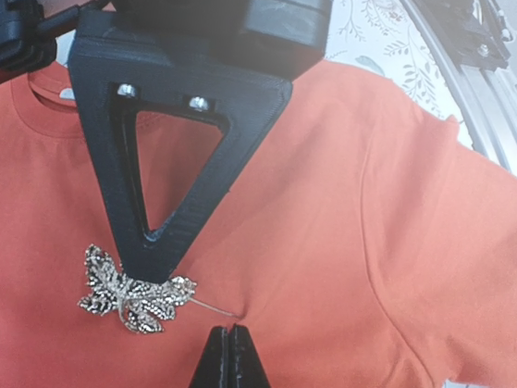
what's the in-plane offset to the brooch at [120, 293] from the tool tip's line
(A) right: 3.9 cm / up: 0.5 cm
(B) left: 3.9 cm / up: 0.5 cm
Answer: (B)
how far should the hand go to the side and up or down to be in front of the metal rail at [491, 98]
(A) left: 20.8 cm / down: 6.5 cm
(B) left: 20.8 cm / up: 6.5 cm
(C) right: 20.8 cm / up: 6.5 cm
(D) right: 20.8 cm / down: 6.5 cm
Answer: (C)
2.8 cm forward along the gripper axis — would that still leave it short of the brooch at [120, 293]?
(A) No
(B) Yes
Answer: (A)
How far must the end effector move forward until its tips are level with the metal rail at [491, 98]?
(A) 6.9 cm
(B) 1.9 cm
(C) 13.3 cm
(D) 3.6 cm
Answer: (C)
